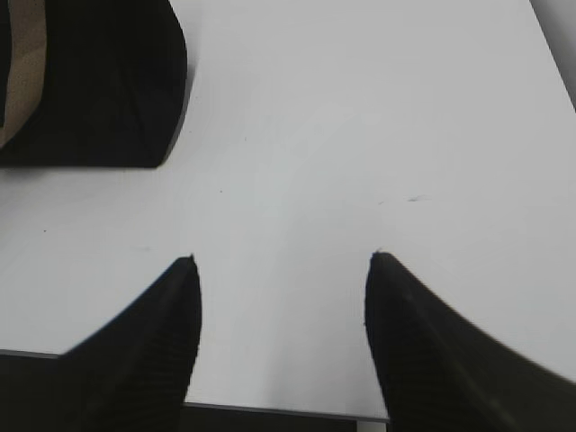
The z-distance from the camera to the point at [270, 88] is 477 mm.
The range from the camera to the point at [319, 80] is 481 mm.
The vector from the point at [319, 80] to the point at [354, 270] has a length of 223 mm.
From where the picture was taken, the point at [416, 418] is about 85 mm away.
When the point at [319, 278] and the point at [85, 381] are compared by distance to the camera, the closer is the point at [85, 381].
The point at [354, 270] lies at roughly 363 mm from the camera.
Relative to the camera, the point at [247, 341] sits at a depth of 334 mm.
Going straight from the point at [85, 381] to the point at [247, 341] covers 279 mm.
